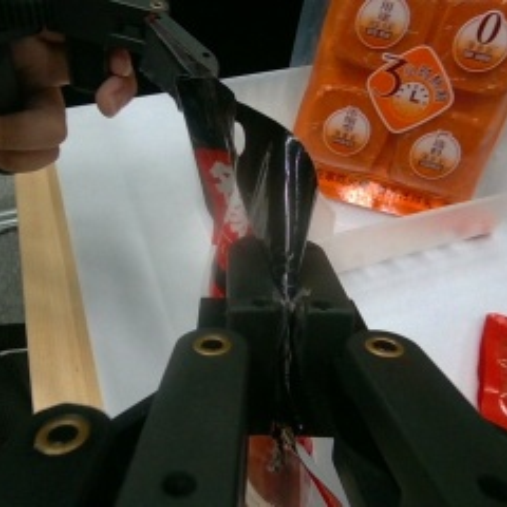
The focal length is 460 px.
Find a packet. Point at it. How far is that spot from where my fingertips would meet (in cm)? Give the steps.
Where the fingertips would meet: at (261, 279), depth ≈ 11.2 cm
Packet: at (423, 62), depth ≈ 32.1 cm
Ahead = object depth - fingertip depth = 32.1 - 11.2 = 20.9 cm
Right of the fingertips ≈ 13.1 cm
Down from the fingertips ≈ -14.0 cm
Total distance = √(ahead² + right² + down²) = √(20.9² + 13.1² + (-14.0)²) = 28.4 cm
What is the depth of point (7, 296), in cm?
114.0
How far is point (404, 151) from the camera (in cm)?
35.0
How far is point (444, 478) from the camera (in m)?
0.047
